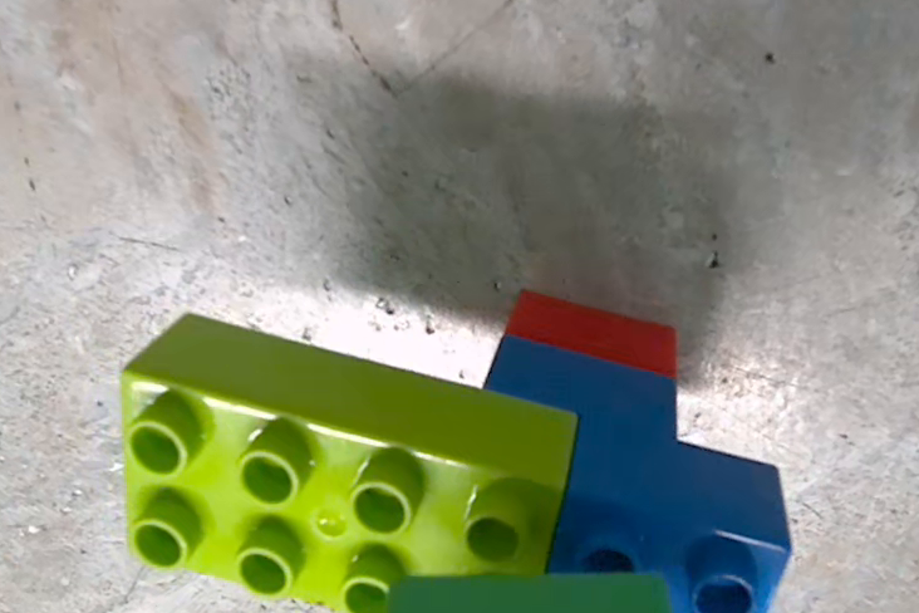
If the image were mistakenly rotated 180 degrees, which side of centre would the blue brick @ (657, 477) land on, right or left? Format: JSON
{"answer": "left"}

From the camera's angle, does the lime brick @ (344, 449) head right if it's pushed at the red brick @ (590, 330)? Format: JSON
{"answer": "yes"}

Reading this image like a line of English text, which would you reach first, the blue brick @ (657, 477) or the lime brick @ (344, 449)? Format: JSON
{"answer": "the lime brick"}

